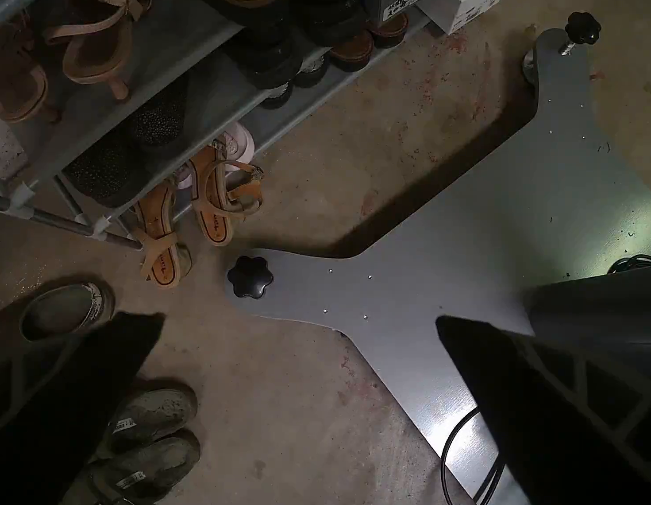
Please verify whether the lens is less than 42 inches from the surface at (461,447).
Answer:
Yes
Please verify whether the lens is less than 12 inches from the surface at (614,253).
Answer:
No
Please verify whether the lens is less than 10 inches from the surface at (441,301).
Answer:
No
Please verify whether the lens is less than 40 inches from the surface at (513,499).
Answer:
Yes
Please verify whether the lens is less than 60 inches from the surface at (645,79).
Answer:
Yes
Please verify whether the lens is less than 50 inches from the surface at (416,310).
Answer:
Yes
